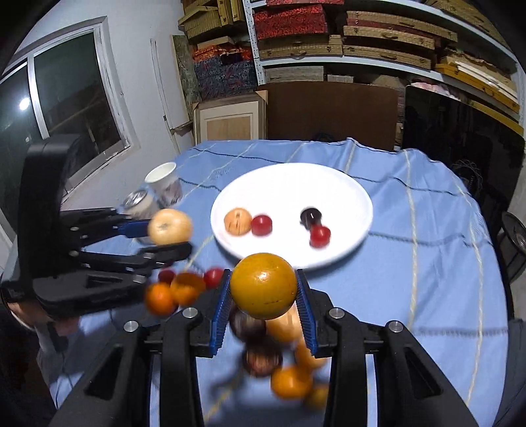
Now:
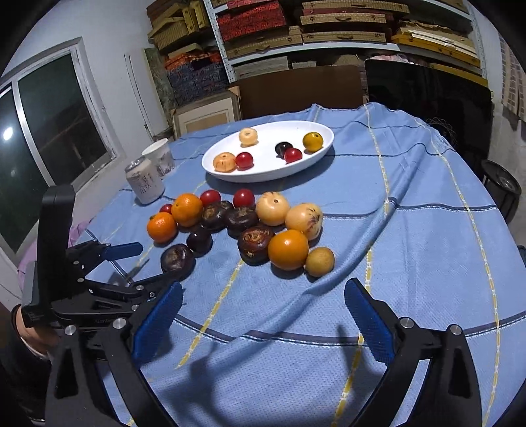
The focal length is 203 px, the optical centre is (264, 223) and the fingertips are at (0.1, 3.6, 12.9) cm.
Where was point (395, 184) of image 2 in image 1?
[422, 305]
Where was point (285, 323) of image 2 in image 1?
out of view
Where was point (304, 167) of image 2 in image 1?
[332, 260]
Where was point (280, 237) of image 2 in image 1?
[284, 375]
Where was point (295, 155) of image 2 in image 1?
[323, 238]
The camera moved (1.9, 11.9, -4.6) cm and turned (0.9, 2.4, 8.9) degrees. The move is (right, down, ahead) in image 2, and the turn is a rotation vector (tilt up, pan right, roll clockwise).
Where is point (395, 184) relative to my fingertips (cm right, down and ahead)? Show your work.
In image 1: (422, 305)
Lens distortion: too large to triangulate
Depth ≈ 22.1 cm
Right of the camera ≈ 17.1 cm
Down from the camera ≈ -5.1 cm
From the fingertips = (right, down, depth) − fingertips = (17.1, -5.1, 22.1) − (0.1, 3.6, 12.9) = (17.0, -8.7, 9.2) cm
Between the fingers? no
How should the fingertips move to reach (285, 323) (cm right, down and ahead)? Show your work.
In image 1: out of view, so can't triangulate
Depth ≈ 14.5 cm
Right of the camera ≈ 1.6 cm
Down from the camera ≈ 7.8 cm
From the fingertips = (right, down, depth) − fingertips = (1.6, 7.8, 14.5) − (0.1, 3.6, 12.9) = (1.5, 4.2, 1.6) cm
Between the fingers? no
